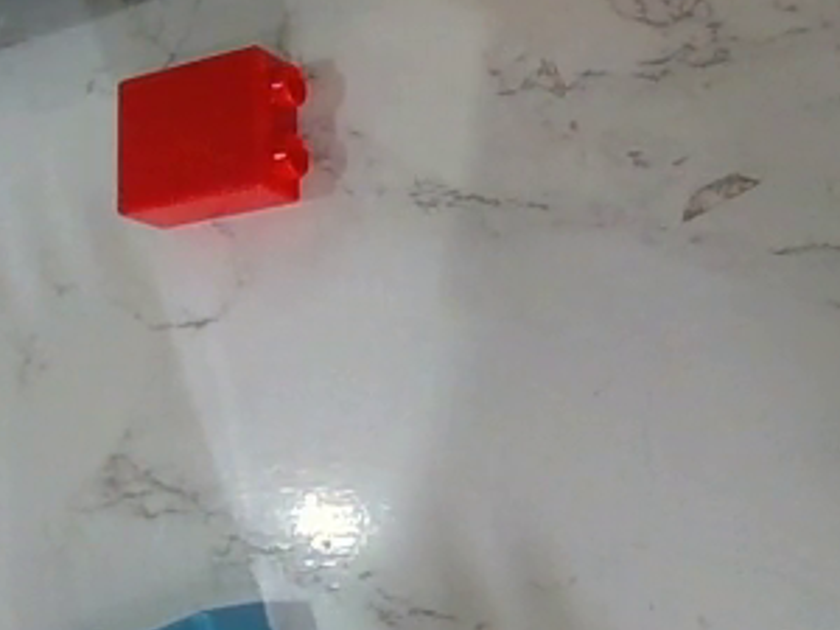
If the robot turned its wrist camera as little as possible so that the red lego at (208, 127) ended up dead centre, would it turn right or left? Left.
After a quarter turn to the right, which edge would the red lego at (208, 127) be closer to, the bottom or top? Top.
